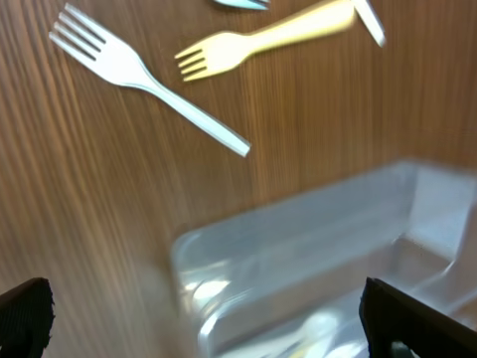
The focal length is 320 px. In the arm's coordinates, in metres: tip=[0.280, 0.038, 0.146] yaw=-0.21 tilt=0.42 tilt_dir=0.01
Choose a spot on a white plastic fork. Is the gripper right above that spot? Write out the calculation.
White plastic fork: pixel (102, 53)
Going straight down, the gripper lands at: (118, 152)
Offset right in the picture ≈ -0.004 m
Offset up in the picture ≈ 0.068 m
Picture right, in the arm's axes = (cos(yaw), sin(yaw)) = (cos(-0.21), sin(-0.21)) = (0.978, -0.208)
Picture up, in the arm's axes = (-sin(yaw), cos(yaw)) = (0.208, 0.978)
Move = offset right × picture right + offset up × picture up = -0.004 × (0.978, -0.208) + 0.068 × (0.208, 0.978) = (0.010, 0.067) m
New position = tip + move = (0.280, 0.038) + (0.010, 0.067) = (0.290, 0.105) m
Distance to move = √(0.010² + 0.067²) = 0.068 m
Lined up (within 0.02 m)? 0.068 ≥ 0.02, so no
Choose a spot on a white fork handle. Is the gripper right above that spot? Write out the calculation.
White fork handle: pixel (213, 127)
Going straight down, the gripper lands at: (118, 152)
Offset right in the picture ≈ 0.074 m
Offset up in the picture ≈ 0.013 m
Picture right, in the arm's axes = (cos(yaw), sin(yaw)) = (cos(-0.21), sin(-0.21)) = (0.978, -0.208)
Picture up, in the arm's axes = (-sin(yaw), cos(yaw)) = (0.208, 0.978)
Move = offset right × picture right + offset up × picture up = 0.074 × (0.978, -0.208) + 0.013 × (0.208, 0.978) = (0.075, -0.003) m
New position = tip + move = (0.280, 0.038) + (0.075, -0.003) = (0.355, 0.035) m
Distance to move = √(0.075² + (-0.003)²) = 0.075 m
Lined up (within 0.02 m)? 0.075 ≥ 0.02, so no
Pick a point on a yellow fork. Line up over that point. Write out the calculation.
Yellow fork: pixel (226, 48)
Going straight down, the gripper lands at: (118, 152)
Offset right in the picture ≈ 0.081 m
Offset up in the picture ≈ 0.071 m
Picture right, in the arm's axes = (cos(yaw), sin(yaw)) = (cos(-0.21), sin(-0.21)) = (0.978, -0.208)
Picture up, in the arm's axes = (-sin(yaw), cos(yaw)) = (0.208, 0.978)
Move = offset right × picture right + offset up × picture up = 0.081 × (0.978, -0.208) + 0.071 × (0.208, 0.978) = (0.094, 0.053) m
New position = tip + move = (0.280, 0.038) + (0.094, 0.053) = (0.374, 0.091) m
Distance to move = √(0.094² + 0.053²) = 0.108 m
Already lined up (within 0.02 m)? 0.108 ≥ 0.02, so no
